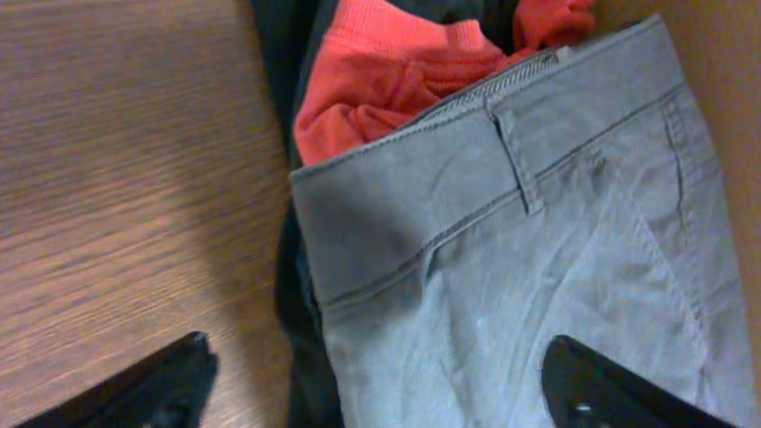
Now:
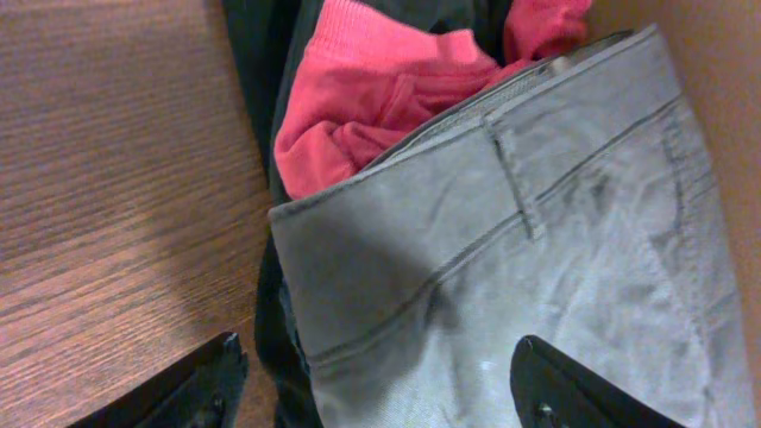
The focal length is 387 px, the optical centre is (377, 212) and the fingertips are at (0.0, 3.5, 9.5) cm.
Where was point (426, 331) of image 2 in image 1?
[425, 287]
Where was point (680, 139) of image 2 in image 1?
[682, 126]
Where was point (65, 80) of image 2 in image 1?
[115, 65]
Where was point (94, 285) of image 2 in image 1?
[136, 247]
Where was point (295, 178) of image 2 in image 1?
[312, 154]
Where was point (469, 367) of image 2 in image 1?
[464, 324]
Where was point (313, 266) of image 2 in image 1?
[326, 221]
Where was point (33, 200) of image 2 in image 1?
[87, 170]
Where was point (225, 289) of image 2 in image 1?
[248, 256]
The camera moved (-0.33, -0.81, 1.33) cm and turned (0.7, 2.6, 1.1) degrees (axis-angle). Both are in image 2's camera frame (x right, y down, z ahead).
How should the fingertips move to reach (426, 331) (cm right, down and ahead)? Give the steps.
In image 1: (425, 287)
Lens distortion: small
Without the rotation = (425, 287) rotated by (-0.7, -2.6, -1.1) degrees = (409, 291)
Parallax in y = 291 − 331 = -40 px
Pixels from centre = 291 − 212 = 79 px
Depth = (focal length × move down − pixels from centre × move ahead) ÷ parallax = (387 × (-0.81) − 79 × 1.33) ÷ (-40) = (-313.47 − 105.07) ÷ (-40) = -418.54 ÷ (-40) = 10.5 cm
Right of the camera = (x − centre x) × depth ÷ focal length = (426 − 377) × 10.5 ÷ 387 = 1.3 cm
Down from the camera = (y − centre y) × depth ÷ focal length = (331 − 212) × 10.5 ÷ 387 = 3.2 cm
From the fingertips = (right, down, depth) − fingertips = (1.3, 3.2, 10.5) − (0.0, 3.5, 9.5) = (1.3, -0.3, 1.0) cm
Would closing now pinch that exact spot? maybe
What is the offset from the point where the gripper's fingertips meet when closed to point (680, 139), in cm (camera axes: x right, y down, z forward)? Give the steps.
In image 1: (682, 126)
Lens distortion: small
Without the rotation = (682, 126) rotated by (-0.7, -2.6, -1.1) degrees = (652, 128)
Parallax in x = 652 − 680 = -28 px
Pixels from centre = 652 − 377 = 275 px
Depth = (focal length × move right − pixels from centre × move ahead) ÷ parallax = (387 × (-0.33) − 275 × 1.33) ÷ (-28) = (-127.71 − 365.75) ÷ (-28) = -493.46 ÷ (-28) = 17.6 cm
Right of the camera ≈ 14.0 cm
Down from the camera ≈ -3.4 cm
From the fingertips = (right, down, depth) − fingertips = (14.0, -3.4, 17.6) − (0.0, 3.5, 9.5) = (14.0, -6.9, 8.1) cm
Would closing now pinch that exact spot? no
